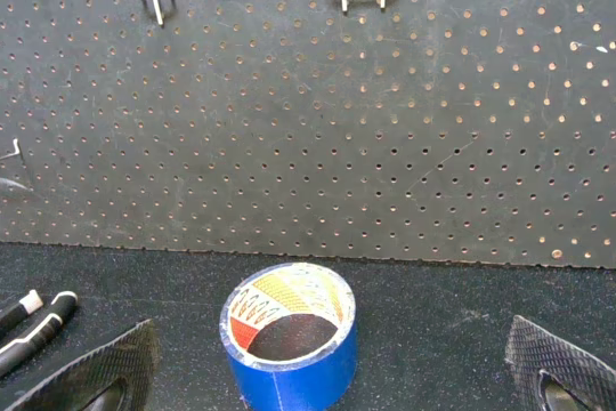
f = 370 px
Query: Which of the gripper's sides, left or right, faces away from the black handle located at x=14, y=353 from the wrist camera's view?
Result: right
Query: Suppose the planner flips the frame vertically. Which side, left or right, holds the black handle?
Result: left
